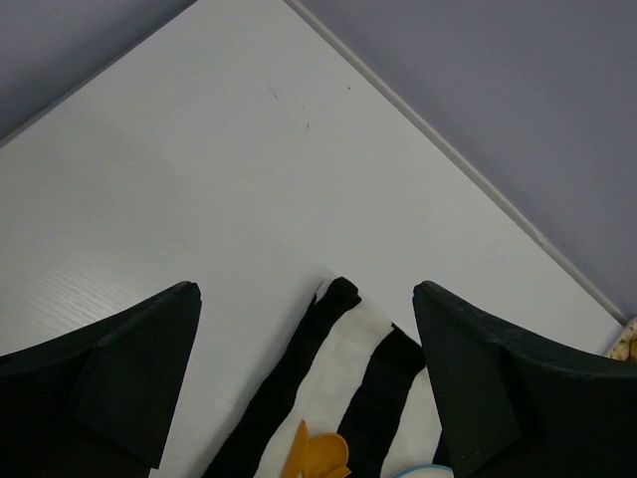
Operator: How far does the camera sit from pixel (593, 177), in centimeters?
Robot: 54.2 cm
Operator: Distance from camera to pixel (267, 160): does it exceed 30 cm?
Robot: yes
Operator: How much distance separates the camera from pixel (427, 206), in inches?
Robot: 20.6 in
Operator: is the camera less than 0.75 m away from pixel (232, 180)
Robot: yes
